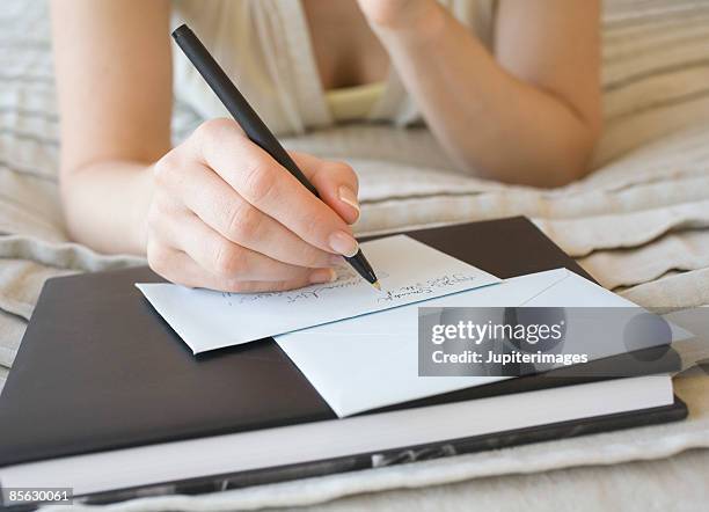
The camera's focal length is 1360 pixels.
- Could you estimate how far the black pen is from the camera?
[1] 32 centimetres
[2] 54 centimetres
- 2
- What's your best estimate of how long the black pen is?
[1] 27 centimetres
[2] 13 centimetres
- 2
